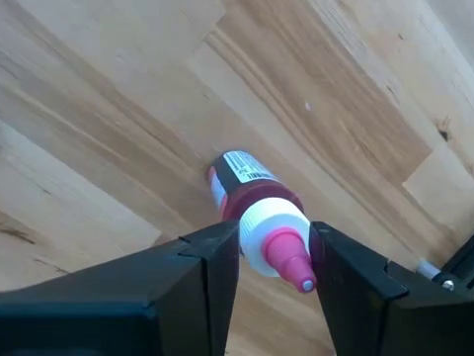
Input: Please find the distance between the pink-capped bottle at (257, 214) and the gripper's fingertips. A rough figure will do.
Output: 1 cm from the fingertips.
